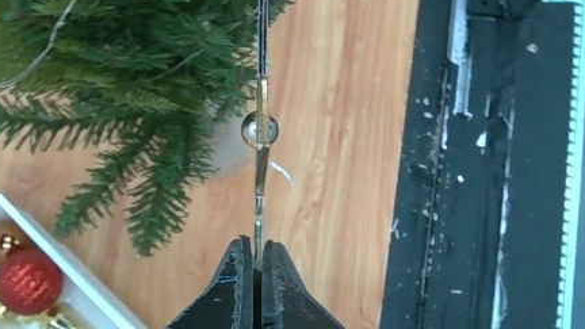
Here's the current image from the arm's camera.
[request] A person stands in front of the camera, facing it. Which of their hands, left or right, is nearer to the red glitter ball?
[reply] right
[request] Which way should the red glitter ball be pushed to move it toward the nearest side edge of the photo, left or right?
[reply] left
